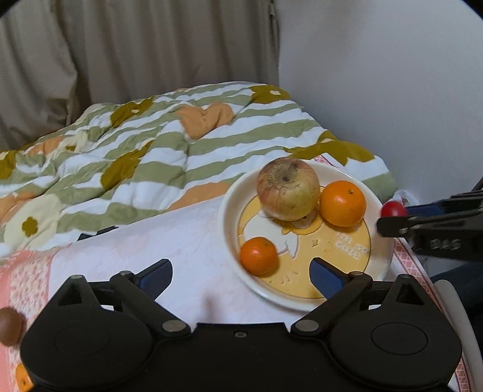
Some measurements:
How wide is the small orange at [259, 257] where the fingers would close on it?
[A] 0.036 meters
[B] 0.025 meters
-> A
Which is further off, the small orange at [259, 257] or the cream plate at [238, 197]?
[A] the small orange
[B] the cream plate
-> B
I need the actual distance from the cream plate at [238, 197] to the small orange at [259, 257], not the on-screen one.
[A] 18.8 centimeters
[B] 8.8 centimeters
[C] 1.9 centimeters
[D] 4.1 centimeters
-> B
